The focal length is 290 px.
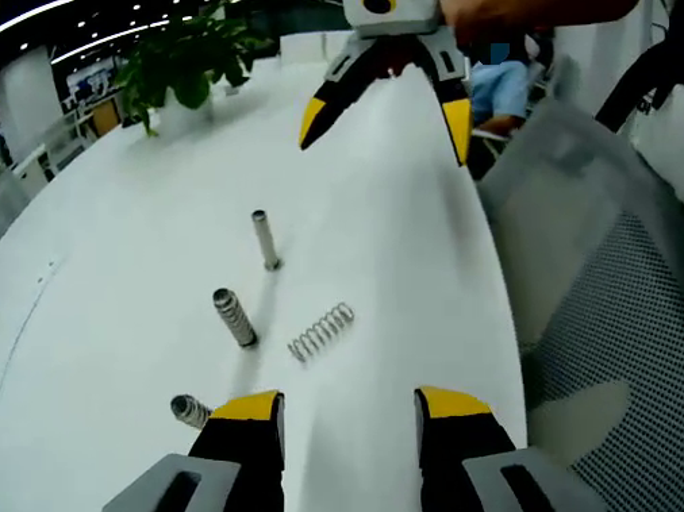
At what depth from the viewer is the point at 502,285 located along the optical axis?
0.230 meters

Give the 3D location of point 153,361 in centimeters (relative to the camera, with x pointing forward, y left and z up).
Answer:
(18.9, 15.7, -8.7)

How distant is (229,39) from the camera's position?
44.7 centimetres

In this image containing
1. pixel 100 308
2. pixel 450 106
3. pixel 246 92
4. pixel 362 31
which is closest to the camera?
pixel 450 106

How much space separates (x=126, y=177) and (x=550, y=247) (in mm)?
674

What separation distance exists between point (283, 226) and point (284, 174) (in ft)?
0.355

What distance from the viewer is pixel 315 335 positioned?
20.7 cm

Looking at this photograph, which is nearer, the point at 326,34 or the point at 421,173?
the point at 421,173

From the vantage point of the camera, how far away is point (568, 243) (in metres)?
0.208

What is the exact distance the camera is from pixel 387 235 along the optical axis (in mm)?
279

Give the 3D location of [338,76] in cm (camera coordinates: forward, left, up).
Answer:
(22.7, 0.3, 16.5)

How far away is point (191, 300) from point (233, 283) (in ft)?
0.143

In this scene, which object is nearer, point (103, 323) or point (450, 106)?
point (450, 106)

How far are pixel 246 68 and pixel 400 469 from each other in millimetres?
806

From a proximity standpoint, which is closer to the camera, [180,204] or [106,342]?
[106,342]

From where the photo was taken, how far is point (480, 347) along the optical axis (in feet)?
0.628

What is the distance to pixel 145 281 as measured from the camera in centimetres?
25.0

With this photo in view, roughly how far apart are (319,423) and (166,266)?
0.221 m

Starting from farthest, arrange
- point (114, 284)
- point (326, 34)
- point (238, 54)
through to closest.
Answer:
point (326, 34), point (238, 54), point (114, 284)

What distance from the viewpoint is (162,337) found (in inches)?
8.10

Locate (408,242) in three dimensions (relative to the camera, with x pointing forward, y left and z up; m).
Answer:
(0.272, -0.065, 0.013)

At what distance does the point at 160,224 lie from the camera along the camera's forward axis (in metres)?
0.313

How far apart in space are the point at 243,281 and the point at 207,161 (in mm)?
287
